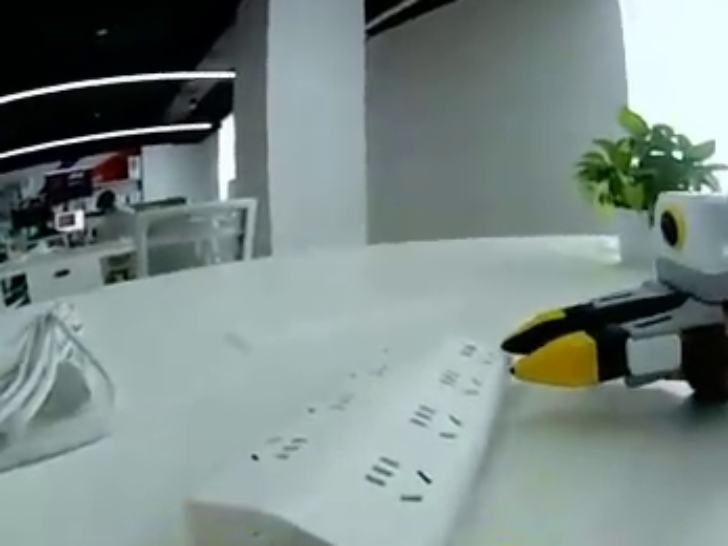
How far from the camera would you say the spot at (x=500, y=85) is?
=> 2741 mm or so.
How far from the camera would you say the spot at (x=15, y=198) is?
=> 4065 mm or so.
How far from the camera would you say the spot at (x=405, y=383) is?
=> 208 mm or so.
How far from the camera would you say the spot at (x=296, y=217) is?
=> 2935 mm or so.
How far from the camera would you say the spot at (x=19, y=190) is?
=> 4103 mm or so.
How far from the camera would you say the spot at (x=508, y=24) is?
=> 2593 mm or so.
